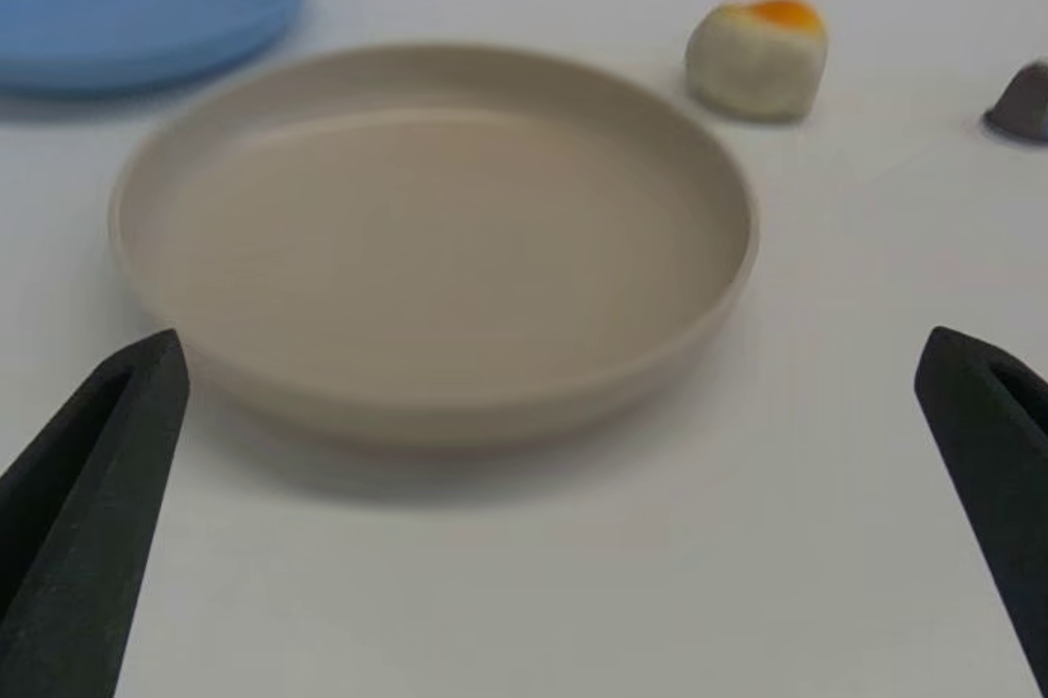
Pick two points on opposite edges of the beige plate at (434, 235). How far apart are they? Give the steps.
True span ≈ 20.1 cm
Edges: (112, 246), (758, 246)
Apparent span = 758 - 112 = 646 px
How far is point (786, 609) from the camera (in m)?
0.244
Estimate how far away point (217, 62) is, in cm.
42.6
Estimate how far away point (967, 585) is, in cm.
25.1
